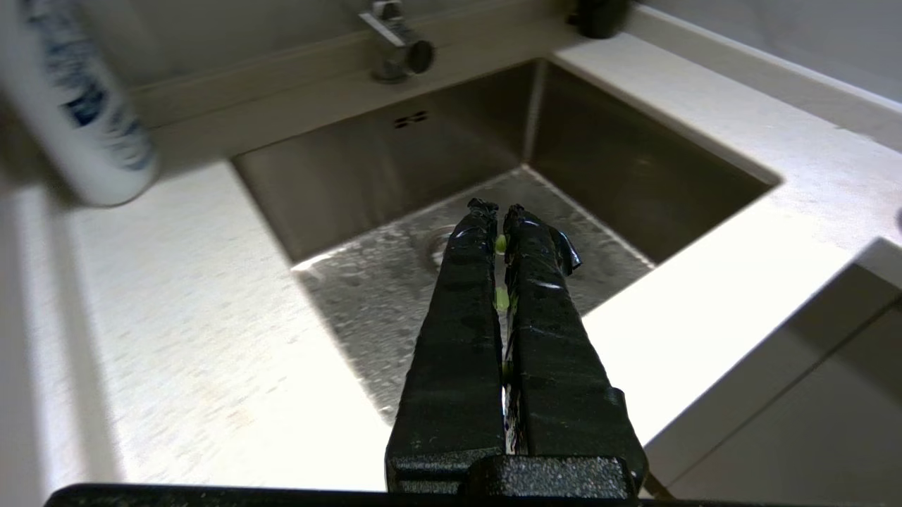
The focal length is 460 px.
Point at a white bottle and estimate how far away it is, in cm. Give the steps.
Pixel: (85, 106)
Edge pixels: (25, 123), (112, 72)
Span in the image = sqrt((112 - 25)^2 + (123 - 72)^2) = 101 px
Real span: about 8.5 cm
Distance from the camera = focal length * real span / span in the image = 460 * 8.5 / 101 = 38.7 cm
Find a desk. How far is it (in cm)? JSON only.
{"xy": [196, 339], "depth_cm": 34.9}
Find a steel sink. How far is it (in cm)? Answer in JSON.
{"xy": [621, 170], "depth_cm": 68.5}
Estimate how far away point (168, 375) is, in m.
0.329
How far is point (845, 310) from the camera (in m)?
0.520
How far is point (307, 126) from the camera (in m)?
0.567
